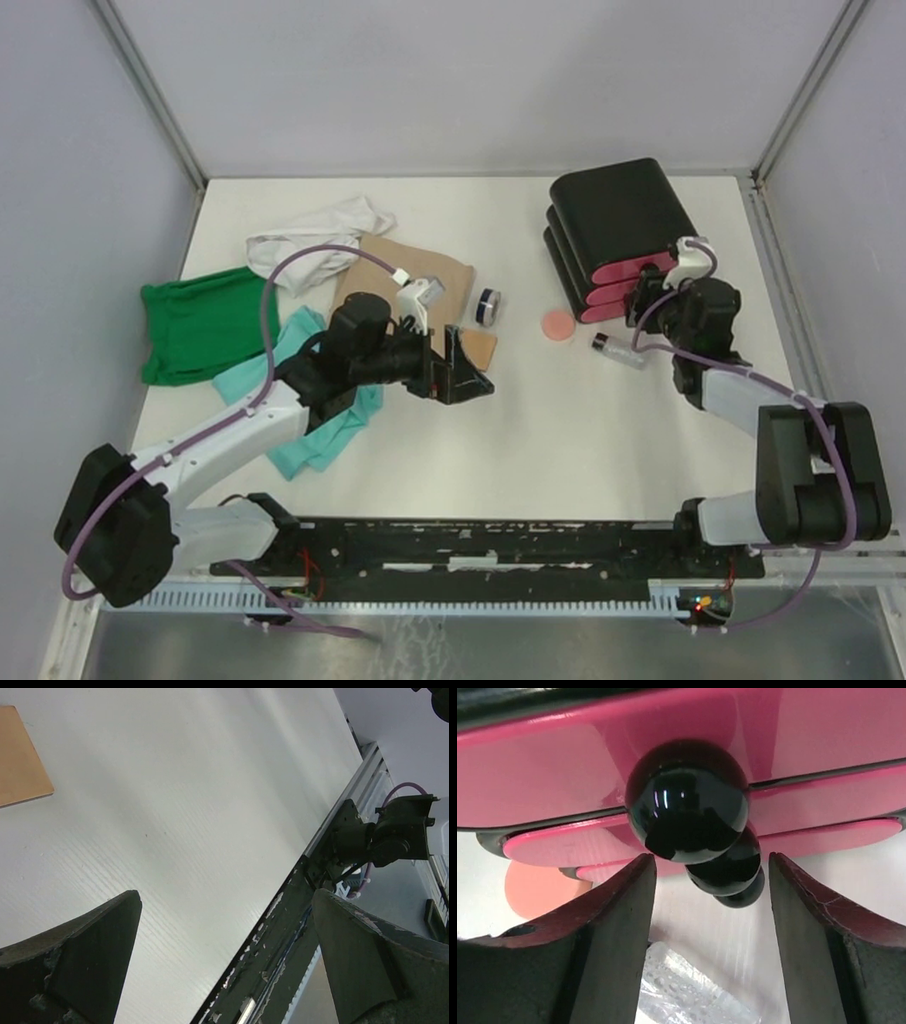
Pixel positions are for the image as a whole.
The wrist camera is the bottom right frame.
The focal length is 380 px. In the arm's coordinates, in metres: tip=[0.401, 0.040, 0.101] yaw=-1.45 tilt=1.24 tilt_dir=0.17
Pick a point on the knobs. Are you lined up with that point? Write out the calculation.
Knobs: pixel (688, 801)
Where the gripper would land if lowered straight down: (709, 860)
Offset right in the image ≈ 0.007 m, after correcting for the viewing angle (in raw pixels, the point is left of the landing spot)
Offset up in the image ≈ -0.004 m
Image right, in the arm's axes = (cos(yaw), sin(yaw)) = (cos(-1.45), sin(-1.45)) = (0.121, -0.993)
Image up, in the arm's axes = (-sin(yaw), cos(yaw)) = (0.993, 0.121)
Move = offset right × image right + offset up × image up = 0.007 × (0.121, -0.993) + (-0.004) × (0.993, 0.121) = (-0.003, -0.007) m
Goal = tip + move = (0.401, 0.040) + (-0.003, -0.007) = (0.398, 0.033) m
Distance to move = √((-0.003)² + (-0.007)²) = 0.008 m
Lined up (within 0.02 m)? 0.008 < 0.02, so yes
